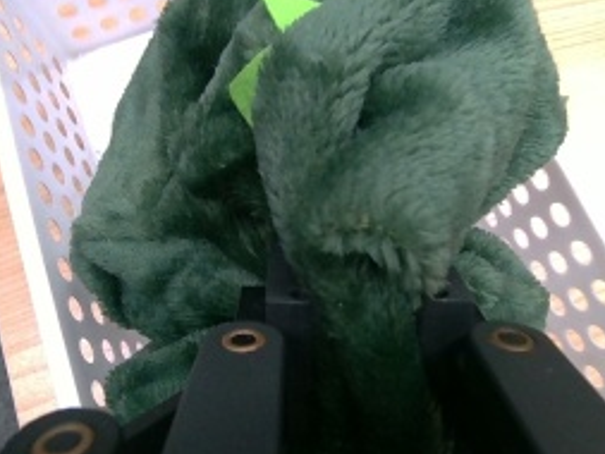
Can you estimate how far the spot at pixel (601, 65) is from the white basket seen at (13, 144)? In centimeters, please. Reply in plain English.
The segment joining the white basket seen at (13, 144) and the spot at pixel (601, 65) has a length of 26.3 cm.
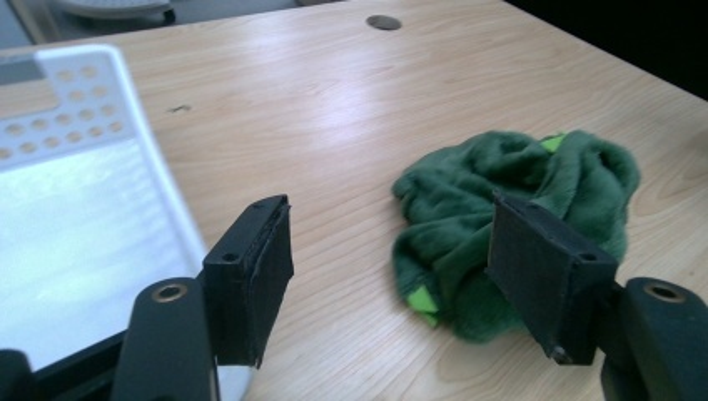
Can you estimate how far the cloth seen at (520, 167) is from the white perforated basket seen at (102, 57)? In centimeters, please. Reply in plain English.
The segment joining the white perforated basket seen at (102, 57) and the cloth seen at (520, 167) has a length of 28.6 cm.
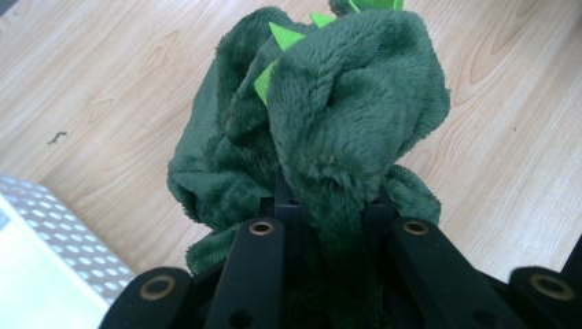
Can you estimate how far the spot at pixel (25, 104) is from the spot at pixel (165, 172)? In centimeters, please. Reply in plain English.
The segment joining the spot at pixel (165, 172) and the spot at pixel (25, 104) has a length of 17.5 cm.
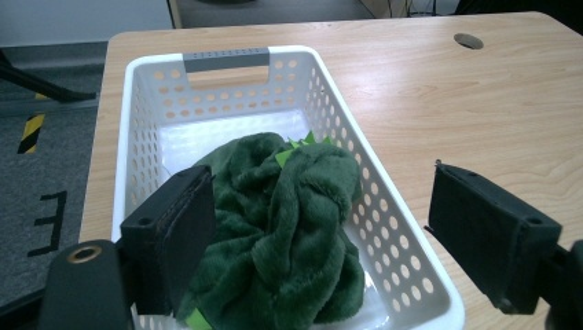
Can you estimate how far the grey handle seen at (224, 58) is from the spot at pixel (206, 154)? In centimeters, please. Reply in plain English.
The segment joining the spot at pixel (206, 154) and the grey handle seen at (224, 58) has a length of 9.3 cm.
